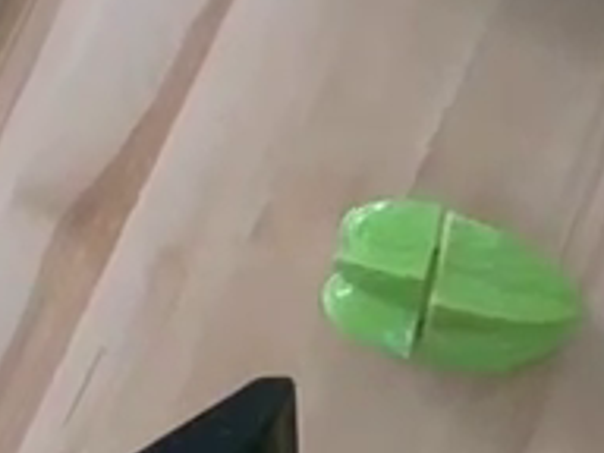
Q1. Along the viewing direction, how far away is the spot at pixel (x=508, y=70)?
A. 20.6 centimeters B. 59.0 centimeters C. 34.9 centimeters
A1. C. 34.9 centimeters

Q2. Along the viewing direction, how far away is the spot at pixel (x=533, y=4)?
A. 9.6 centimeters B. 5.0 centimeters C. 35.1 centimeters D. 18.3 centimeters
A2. C. 35.1 centimeters

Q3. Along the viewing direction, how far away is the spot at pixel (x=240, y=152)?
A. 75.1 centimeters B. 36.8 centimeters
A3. B. 36.8 centimeters

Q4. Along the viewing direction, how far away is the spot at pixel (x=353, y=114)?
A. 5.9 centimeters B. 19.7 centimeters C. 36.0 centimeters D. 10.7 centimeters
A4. C. 36.0 centimeters

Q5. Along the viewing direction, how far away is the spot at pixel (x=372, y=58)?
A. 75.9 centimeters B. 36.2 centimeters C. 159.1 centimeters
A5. B. 36.2 centimeters

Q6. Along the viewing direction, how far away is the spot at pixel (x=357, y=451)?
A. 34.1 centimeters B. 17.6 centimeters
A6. A. 34.1 centimeters

